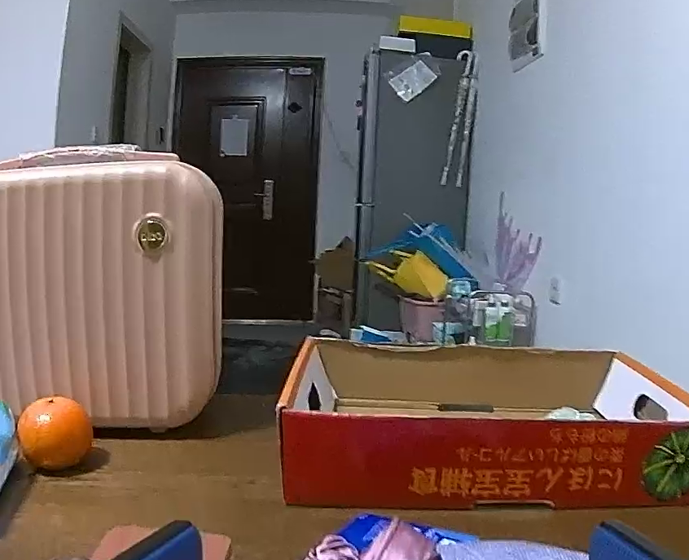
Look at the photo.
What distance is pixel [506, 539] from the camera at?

354 mm

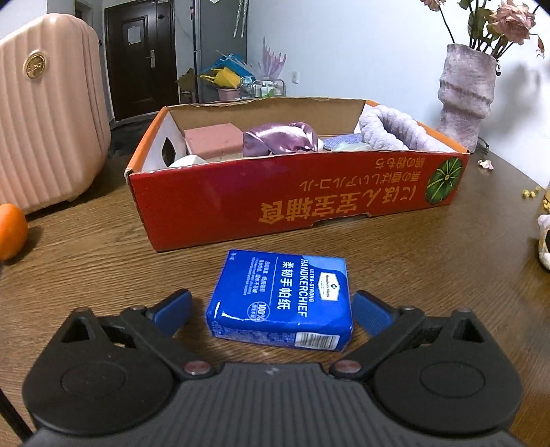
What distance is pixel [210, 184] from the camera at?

163 mm

